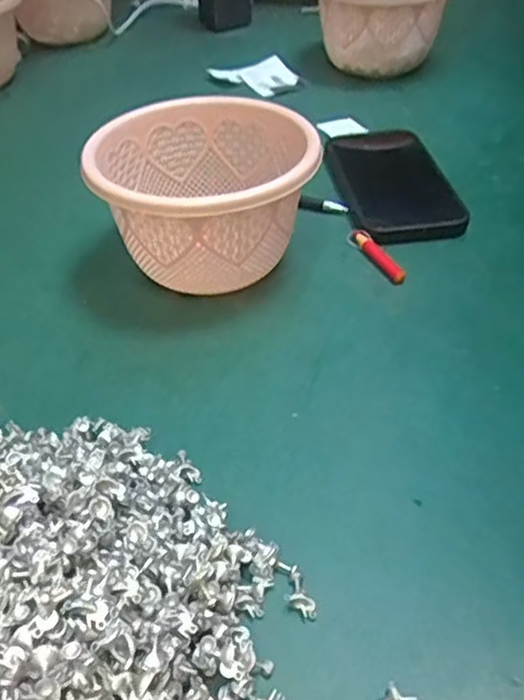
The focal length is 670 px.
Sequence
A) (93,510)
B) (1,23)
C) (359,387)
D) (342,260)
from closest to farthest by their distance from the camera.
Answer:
1. (93,510)
2. (359,387)
3. (342,260)
4. (1,23)

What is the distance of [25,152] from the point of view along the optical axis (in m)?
0.600

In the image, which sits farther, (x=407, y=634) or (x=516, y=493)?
(x=516, y=493)

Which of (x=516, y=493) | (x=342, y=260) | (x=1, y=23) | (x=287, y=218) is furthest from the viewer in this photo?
(x=1, y=23)

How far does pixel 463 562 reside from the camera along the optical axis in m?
0.304

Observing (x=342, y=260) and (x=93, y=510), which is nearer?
(x=93, y=510)

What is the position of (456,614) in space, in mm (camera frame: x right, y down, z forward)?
(83, 113, 284)

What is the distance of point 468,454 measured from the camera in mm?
350

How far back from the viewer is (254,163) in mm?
489

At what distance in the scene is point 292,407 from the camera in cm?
37.4

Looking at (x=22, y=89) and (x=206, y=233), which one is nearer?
(x=206, y=233)

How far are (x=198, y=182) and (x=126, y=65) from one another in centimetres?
32.2

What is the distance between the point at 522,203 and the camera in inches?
20.97

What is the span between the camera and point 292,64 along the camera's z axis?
70.6 cm

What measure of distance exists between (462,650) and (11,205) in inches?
17.77

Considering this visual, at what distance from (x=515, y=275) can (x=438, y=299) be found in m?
0.061

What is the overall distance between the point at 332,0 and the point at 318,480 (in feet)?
1.628

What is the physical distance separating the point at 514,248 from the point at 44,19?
58.8cm

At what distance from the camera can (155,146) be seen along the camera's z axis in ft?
1.557

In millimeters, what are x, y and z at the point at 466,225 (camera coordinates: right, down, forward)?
(148, -89, 493)

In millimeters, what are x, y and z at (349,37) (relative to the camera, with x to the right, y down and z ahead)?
(83, -298, 659)

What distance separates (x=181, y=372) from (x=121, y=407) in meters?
0.042

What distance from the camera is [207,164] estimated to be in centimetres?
49.4
